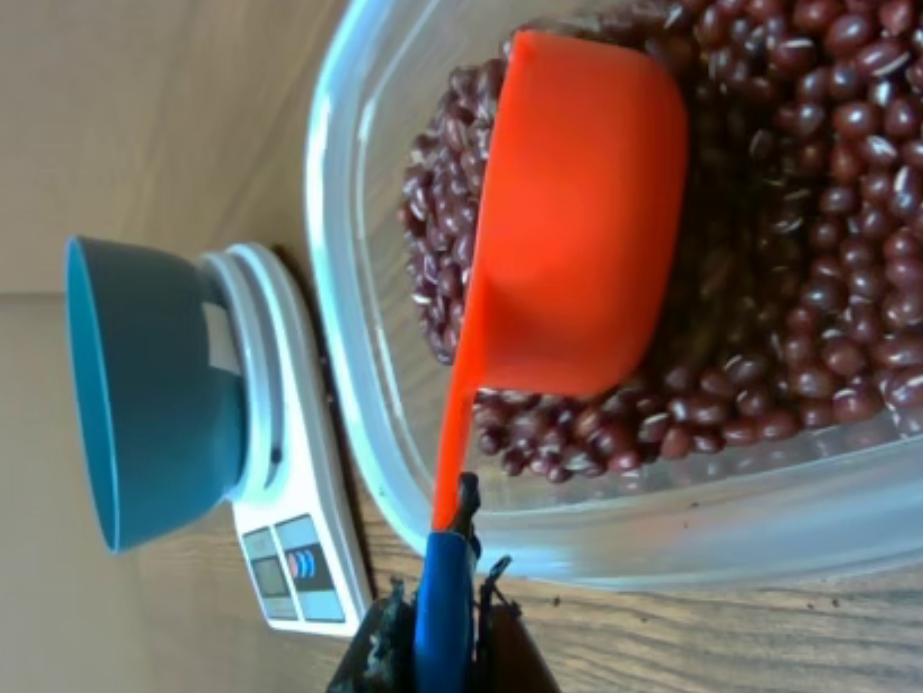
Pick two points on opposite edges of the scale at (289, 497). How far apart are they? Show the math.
Actual size ≈ 21.2 cm
Edges: (236, 247), (317, 634)
Size in the image = √((317 - 236)² + (634 - 247)²) = 395 px
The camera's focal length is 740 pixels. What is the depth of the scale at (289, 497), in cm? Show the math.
Distance from the camera = focal length × actual size / size in the image = 740 × 21.2 / 395 = 39.7 cm
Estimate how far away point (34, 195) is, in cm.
75.9
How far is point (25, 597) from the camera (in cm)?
101.5
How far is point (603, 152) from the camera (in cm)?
11.2
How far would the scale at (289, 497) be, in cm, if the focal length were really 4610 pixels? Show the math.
Distance from the camera = focal length × actual size / size in the image = 4610 × 21.2 / 395 = 247.4 cm
